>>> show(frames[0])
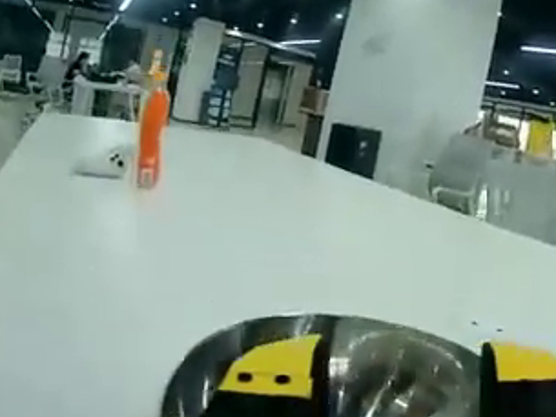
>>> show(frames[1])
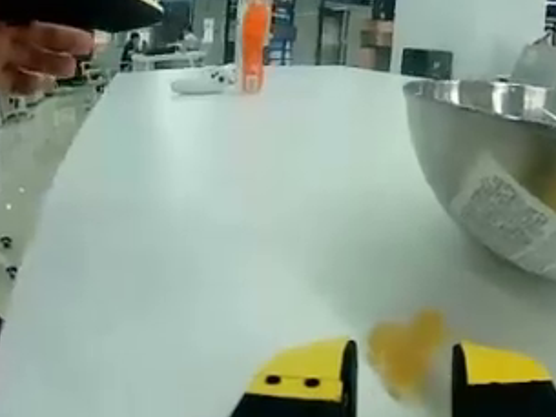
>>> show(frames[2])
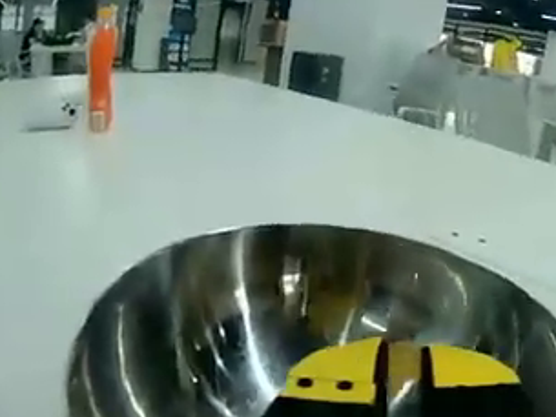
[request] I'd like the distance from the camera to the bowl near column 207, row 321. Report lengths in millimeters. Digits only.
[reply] 185
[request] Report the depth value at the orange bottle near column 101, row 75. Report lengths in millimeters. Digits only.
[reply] 666
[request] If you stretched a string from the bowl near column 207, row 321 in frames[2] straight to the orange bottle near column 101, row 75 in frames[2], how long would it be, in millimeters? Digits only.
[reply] 649
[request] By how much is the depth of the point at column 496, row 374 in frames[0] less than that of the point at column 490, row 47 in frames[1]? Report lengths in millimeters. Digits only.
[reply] 2460
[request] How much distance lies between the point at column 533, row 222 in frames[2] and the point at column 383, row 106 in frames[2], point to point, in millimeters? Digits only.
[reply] 2547
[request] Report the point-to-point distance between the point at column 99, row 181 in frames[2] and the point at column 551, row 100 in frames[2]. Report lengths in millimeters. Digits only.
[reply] 2285
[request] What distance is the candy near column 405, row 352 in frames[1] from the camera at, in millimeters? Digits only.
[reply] 145
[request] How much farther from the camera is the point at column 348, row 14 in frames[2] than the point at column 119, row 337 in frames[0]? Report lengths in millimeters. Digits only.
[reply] 2451
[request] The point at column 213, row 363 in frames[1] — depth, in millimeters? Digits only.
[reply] 148
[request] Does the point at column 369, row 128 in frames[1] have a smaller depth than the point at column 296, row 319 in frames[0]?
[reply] no
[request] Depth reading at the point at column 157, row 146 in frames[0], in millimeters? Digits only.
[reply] 782
